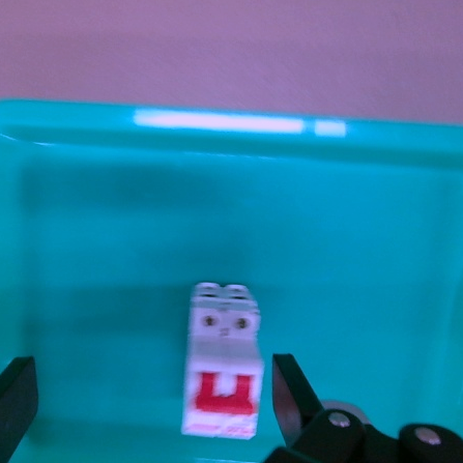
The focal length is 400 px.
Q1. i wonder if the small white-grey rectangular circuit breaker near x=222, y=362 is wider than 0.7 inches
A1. Yes.

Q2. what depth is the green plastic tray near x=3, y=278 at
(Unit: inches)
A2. 10.0 inches.

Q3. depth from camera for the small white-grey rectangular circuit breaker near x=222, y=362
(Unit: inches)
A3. 7.9 inches.

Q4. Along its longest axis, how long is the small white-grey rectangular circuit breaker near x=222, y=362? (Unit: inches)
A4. 3.4 inches.

